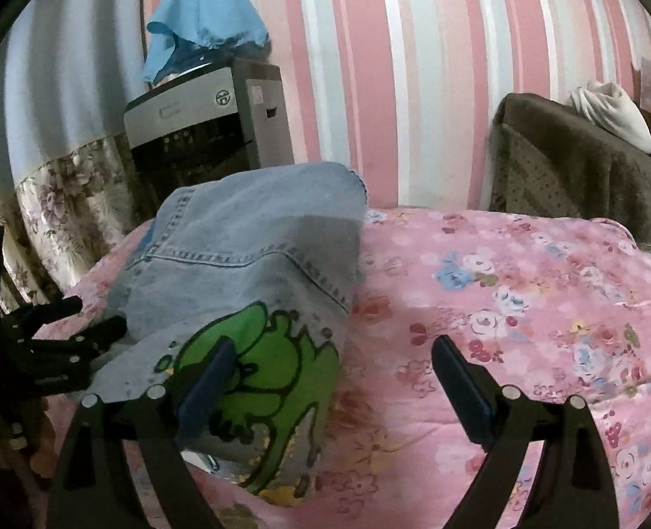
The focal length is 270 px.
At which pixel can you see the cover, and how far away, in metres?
(528,302), 0.201 metres

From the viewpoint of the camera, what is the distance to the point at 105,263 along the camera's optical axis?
1.248 feet

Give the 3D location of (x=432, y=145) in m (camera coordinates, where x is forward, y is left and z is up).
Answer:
(0.710, -0.324, 0.362)

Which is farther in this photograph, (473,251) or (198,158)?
(198,158)

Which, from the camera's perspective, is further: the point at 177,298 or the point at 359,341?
the point at 359,341

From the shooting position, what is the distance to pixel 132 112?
450mm

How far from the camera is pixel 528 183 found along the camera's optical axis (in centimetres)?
51.7

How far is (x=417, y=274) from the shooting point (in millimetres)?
259

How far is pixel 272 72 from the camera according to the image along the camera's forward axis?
59.1 cm

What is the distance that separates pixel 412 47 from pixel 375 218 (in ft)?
1.956

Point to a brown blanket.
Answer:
(570, 173)

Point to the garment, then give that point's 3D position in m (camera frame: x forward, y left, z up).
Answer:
(245, 254), at (0.182, 0.057, 0.007)

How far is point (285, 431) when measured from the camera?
3.93 inches

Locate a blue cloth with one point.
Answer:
(202, 25)

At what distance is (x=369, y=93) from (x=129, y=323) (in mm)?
780

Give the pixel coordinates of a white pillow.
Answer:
(609, 106)

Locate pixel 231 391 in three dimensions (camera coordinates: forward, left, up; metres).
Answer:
(0.103, 0.042, -0.056)

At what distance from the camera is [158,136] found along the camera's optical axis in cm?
49.0

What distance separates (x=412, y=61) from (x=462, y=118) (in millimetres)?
224

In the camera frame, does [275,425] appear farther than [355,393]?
No

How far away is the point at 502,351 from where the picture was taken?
16.9 centimetres
